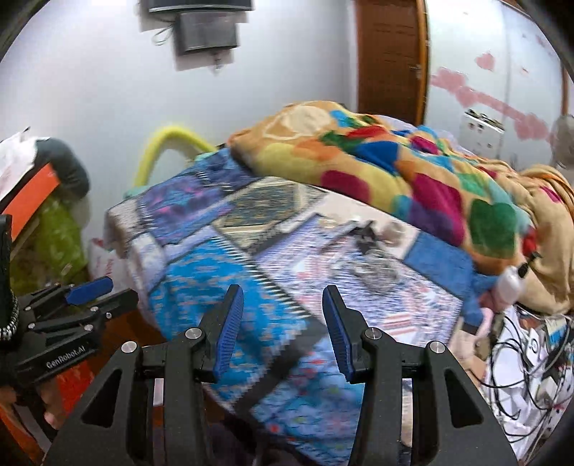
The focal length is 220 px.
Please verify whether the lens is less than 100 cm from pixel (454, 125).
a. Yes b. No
b.
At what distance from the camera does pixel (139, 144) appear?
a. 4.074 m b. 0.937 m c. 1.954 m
b.
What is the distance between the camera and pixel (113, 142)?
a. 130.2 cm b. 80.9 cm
b.
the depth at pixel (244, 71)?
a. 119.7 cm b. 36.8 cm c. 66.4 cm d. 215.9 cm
a.
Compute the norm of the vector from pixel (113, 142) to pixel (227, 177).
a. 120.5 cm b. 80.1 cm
b.
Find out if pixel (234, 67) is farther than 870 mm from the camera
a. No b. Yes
b.
